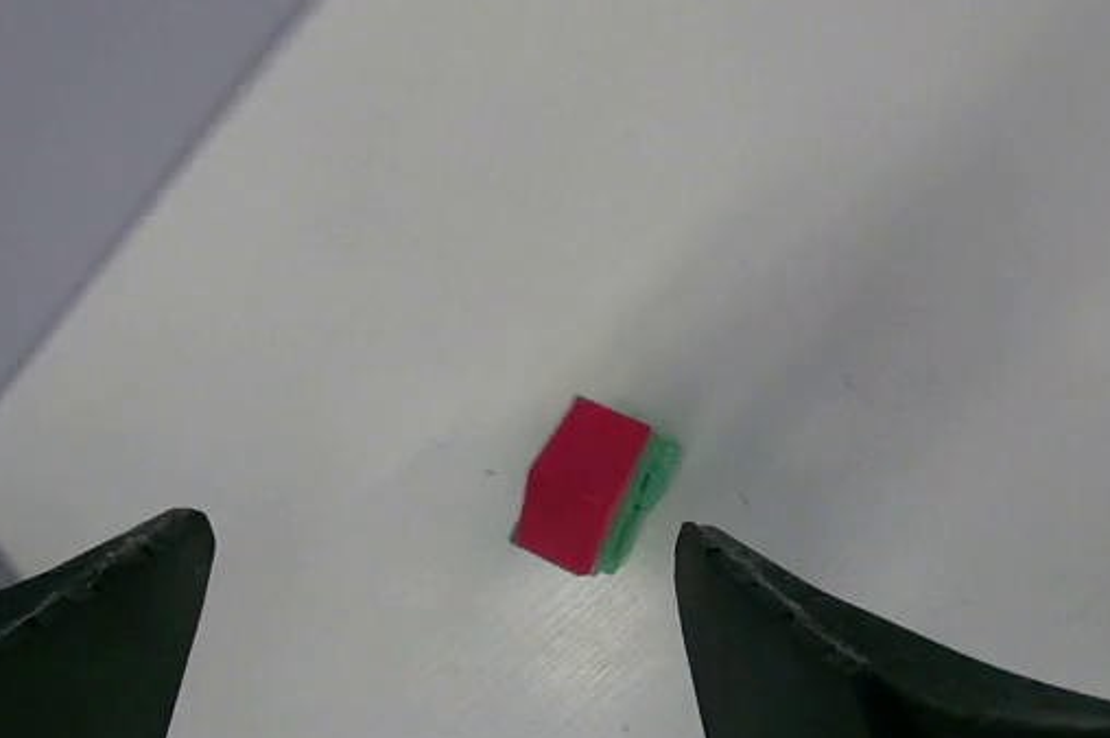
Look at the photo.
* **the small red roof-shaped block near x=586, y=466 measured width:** 1.2 inches
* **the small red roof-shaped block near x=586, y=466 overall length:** 2.3 inches
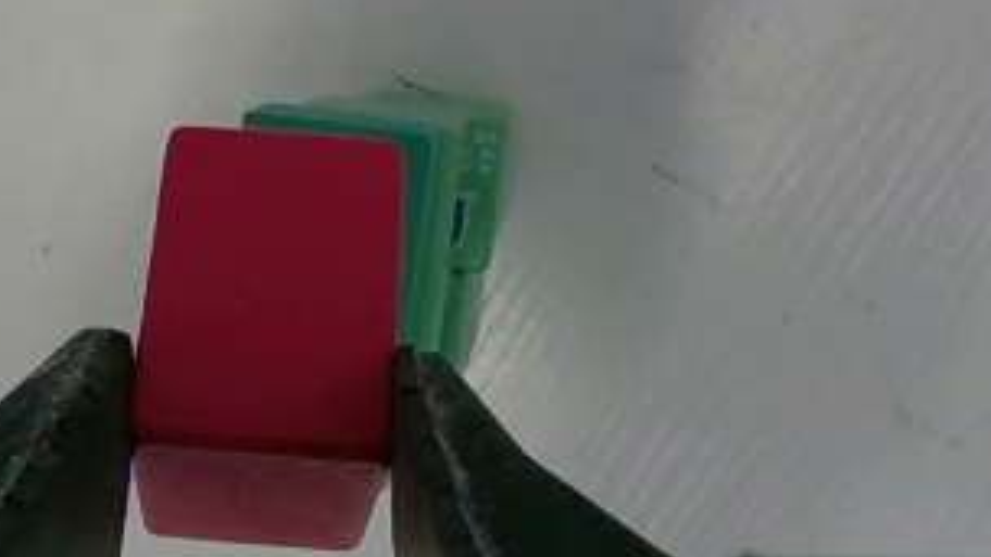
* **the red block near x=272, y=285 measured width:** 1.1 inches
